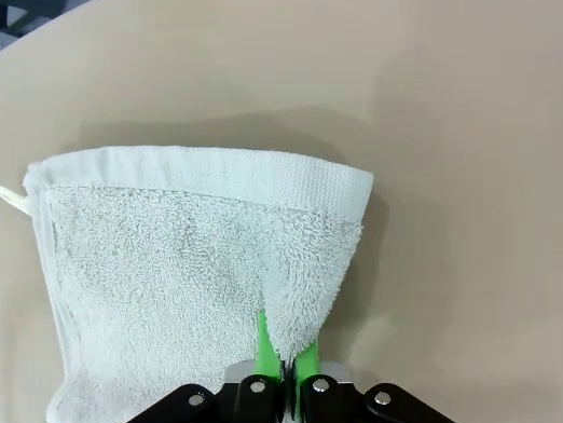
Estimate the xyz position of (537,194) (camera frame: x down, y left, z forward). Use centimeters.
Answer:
(-0.8, -9.9, 12.8)

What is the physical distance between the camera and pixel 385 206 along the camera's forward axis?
148mm

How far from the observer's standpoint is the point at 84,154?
15.6 cm

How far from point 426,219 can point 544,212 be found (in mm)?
49

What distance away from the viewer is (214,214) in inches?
5.63

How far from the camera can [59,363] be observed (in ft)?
0.752

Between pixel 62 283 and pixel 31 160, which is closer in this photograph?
pixel 62 283

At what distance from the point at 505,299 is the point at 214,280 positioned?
4.66 inches

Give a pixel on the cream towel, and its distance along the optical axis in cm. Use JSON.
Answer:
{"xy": [180, 256], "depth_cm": 15.1}

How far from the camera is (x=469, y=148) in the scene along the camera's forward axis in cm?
13.5

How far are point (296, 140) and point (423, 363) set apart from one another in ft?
0.357

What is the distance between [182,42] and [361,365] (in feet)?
0.546

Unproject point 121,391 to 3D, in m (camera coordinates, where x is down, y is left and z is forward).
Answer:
(0.091, 0.082, 0.173)

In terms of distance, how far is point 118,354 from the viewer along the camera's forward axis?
172 mm

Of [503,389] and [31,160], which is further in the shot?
[31,160]

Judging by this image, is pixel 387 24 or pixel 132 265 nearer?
pixel 387 24

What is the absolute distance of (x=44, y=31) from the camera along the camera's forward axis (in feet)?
0.625

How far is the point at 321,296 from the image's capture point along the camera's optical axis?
129 mm
